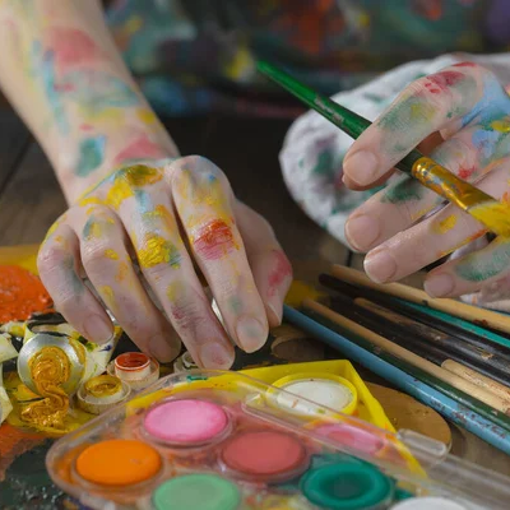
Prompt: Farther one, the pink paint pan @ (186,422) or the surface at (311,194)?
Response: The surface at (311,194).

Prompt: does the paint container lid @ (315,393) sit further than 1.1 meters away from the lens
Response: No.

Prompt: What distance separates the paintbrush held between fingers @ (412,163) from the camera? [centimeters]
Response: About 60.3 centimeters.

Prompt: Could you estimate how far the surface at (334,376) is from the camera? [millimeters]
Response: About 605 millimeters.

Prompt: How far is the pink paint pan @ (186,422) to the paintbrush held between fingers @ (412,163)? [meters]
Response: About 0.147 meters.

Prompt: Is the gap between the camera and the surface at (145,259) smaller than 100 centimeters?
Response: Yes.

